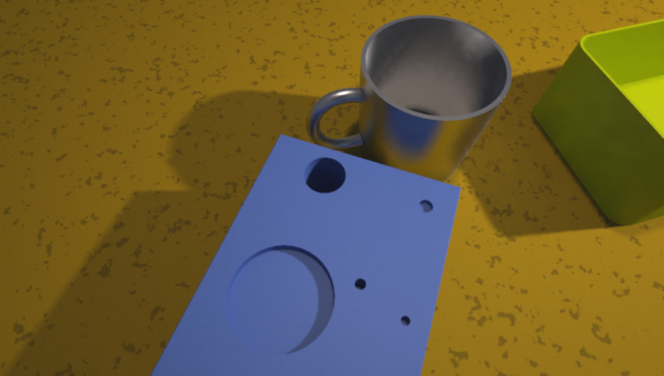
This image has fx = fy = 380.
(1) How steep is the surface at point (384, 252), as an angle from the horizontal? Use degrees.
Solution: 0 degrees
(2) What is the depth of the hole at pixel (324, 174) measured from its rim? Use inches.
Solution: 1.6 inches
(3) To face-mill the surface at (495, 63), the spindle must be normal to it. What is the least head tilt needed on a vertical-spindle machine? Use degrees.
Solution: 89 degrees
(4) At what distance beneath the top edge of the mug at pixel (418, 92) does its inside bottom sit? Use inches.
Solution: 3.5 inches
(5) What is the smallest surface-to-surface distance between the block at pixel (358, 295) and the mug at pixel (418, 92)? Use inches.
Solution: 0.9 inches
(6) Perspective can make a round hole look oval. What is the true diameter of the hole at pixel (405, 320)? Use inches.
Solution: 0.2 inches
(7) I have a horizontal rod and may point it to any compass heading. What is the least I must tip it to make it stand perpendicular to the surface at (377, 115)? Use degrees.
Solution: 2 degrees
